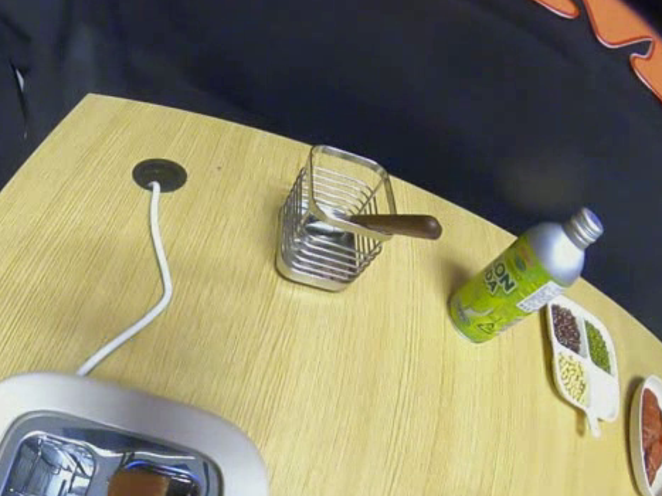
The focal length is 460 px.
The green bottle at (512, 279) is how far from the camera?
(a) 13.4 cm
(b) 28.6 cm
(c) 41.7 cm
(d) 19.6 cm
(c) 41.7 cm
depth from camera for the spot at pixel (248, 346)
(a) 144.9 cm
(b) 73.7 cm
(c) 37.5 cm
(c) 37.5 cm
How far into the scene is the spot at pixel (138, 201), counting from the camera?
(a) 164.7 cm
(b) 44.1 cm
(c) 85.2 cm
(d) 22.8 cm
(b) 44.1 cm
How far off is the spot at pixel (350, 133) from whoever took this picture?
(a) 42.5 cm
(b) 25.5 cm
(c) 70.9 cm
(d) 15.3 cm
(c) 70.9 cm
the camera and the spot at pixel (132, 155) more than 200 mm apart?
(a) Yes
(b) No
(a) Yes
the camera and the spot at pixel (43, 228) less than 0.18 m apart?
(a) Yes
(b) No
(b) No
